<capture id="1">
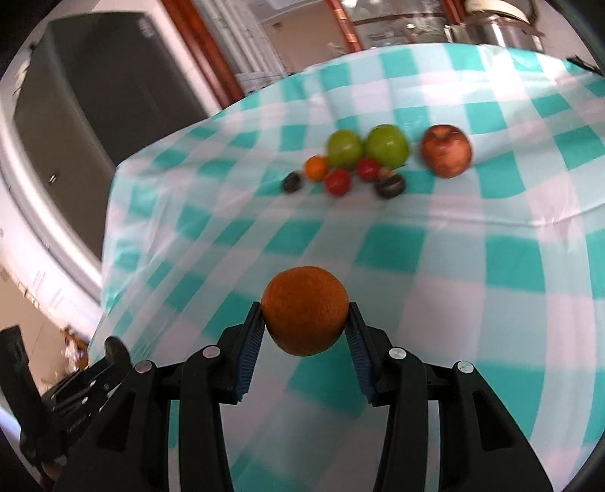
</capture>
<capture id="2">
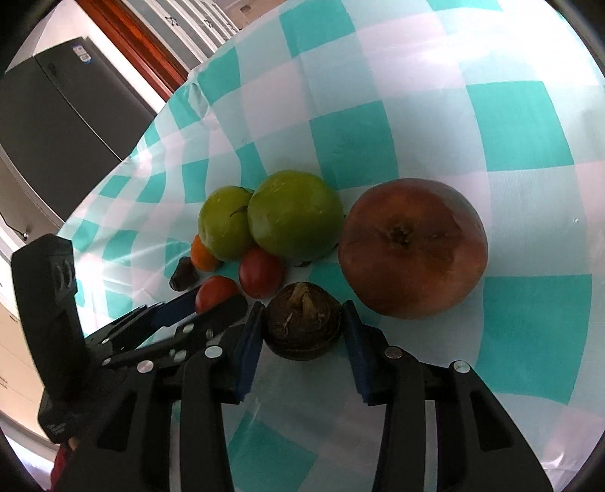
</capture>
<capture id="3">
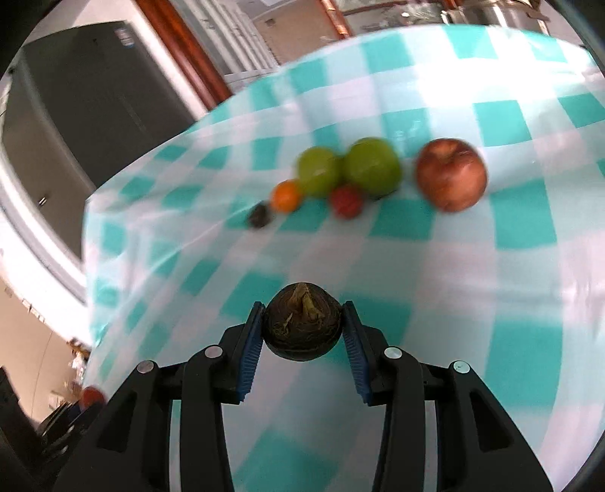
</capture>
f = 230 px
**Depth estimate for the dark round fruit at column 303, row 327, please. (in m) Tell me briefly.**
Approximately 0.103 m.

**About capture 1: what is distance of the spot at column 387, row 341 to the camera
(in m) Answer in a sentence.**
It's 0.084 m away.

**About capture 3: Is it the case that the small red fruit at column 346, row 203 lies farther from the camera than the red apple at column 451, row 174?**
yes

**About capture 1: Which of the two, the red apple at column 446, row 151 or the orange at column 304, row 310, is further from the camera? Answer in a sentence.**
The red apple sits farther back.

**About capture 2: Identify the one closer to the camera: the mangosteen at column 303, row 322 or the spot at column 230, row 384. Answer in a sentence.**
It's the spot at column 230, row 384.

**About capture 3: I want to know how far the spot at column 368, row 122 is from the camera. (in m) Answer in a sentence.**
It's about 0.242 m away.

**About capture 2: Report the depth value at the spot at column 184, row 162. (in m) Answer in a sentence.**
It's 0.283 m away.

